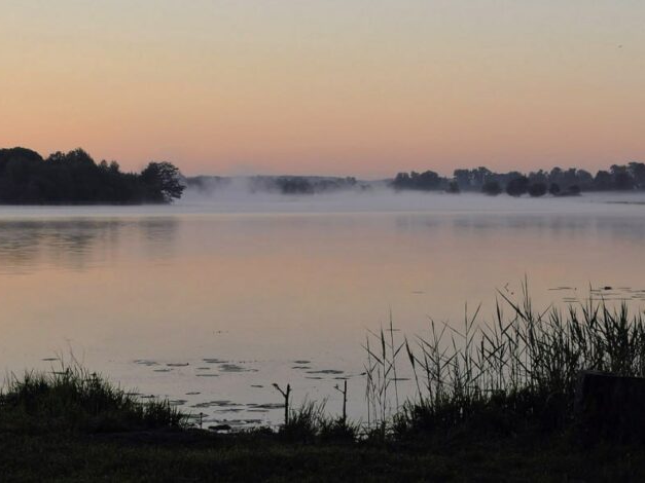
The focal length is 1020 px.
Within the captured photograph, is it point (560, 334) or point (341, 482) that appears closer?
point (341, 482)

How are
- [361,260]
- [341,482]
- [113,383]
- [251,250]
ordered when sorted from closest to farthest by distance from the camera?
[341,482] < [113,383] < [361,260] < [251,250]

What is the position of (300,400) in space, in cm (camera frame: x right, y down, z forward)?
(-24, 174, 1115)

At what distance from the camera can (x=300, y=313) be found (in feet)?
62.7

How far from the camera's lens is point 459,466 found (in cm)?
747

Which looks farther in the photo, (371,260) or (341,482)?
(371,260)

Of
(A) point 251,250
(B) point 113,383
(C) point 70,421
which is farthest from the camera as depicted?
(A) point 251,250

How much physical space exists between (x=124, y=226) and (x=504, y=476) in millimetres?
58564

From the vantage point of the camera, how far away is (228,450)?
7745 millimetres

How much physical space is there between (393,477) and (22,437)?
9.91ft

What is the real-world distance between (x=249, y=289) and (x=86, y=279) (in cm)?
505

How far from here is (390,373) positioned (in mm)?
12818

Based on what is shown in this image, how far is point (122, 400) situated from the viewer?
9974 millimetres

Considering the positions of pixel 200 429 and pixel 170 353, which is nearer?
pixel 200 429

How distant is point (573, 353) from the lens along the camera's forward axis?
9666 mm

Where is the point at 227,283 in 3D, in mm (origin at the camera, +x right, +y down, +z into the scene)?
(-2362, 1040, 25345)

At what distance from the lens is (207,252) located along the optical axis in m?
37.4

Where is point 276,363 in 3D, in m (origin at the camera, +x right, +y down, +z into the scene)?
(-0.62, 1.64, 13.67)

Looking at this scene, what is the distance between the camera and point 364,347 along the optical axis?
45.7 ft

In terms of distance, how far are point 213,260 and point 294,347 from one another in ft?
60.0

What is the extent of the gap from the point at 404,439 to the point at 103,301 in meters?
13.7

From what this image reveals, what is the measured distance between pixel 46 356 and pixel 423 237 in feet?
114

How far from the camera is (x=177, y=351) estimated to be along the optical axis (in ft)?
48.1
